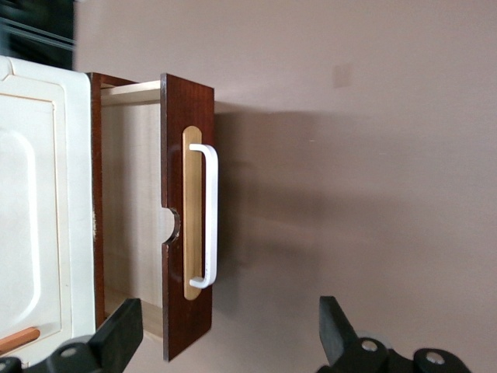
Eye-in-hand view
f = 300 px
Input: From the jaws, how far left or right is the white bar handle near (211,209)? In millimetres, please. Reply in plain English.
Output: Measured left/right from the fingertips, the white bar handle near (211,209) sits 32 millimetres to the left.
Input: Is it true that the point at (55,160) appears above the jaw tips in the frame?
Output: Yes.
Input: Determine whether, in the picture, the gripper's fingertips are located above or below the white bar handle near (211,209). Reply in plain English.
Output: The gripper's fingertips appear below the white bar handle near (211,209) in the picture.
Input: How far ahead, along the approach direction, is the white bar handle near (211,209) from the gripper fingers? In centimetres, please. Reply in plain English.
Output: Looking down the gripper's axis, the fingertips are behind the white bar handle near (211,209) by 18.5 centimetres.
